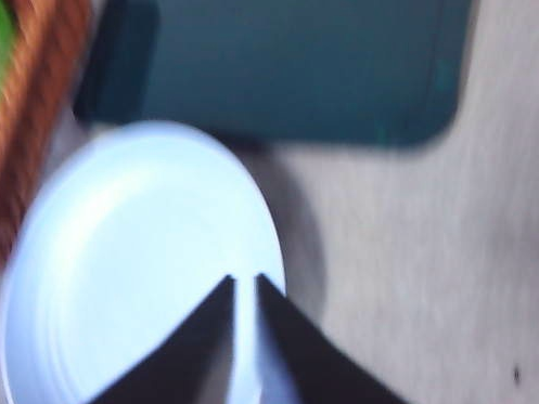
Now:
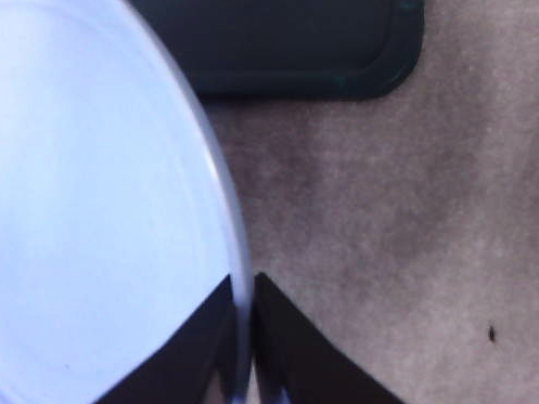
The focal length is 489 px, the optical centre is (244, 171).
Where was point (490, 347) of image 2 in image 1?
[515, 386]
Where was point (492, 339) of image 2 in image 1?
[517, 379]
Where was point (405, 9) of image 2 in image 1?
[443, 79]
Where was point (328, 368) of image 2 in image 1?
on the gripper
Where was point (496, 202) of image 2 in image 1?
[522, 253]
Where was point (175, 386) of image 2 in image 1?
on the gripper
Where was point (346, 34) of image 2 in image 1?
[389, 96]
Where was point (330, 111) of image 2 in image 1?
[371, 162]
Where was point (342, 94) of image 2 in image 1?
[383, 149]
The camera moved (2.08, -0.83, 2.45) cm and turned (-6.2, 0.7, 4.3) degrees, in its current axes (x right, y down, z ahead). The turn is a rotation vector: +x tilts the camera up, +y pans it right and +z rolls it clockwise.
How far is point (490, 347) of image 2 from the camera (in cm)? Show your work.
Match in image 1: (515, 386)
Lens distortion: small
With the camera's turn undone = (515, 386) rotated by (6.2, -0.7, -4.3) degrees = (510, 305)
Disparity in y = 305 - 347 = -42 px
Pixels from centre = 305 - 171 = 134 px
Depth = (focal length × move down - pixels from centre × move ahead) / disparity = (489 × (-0.83) - 134 × 2.45) / (-42) = (-405.87 - 328.3) / (-42) = -734.17 / (-42) = 17.5 cm
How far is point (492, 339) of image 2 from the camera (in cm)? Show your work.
Match in image 1: (517, 379)
Lens distortion: small
With the camera's turn undone = (517, 379) rotated by (6.2, -0.7, -4.3) degrees = (512, 298)
Disparity in y = 298 - 339 = -41 px
Pixels from centre = 298 - 171 = 127 px
Depth = (focal length × move down - pixels from centre × move ahead) / disparity = (489 × (-0.83) - 127 × 2.45) / (-41) = (-405.87 - 311.15) / (-41) = -717.02 / (-41) = 17.5 cm
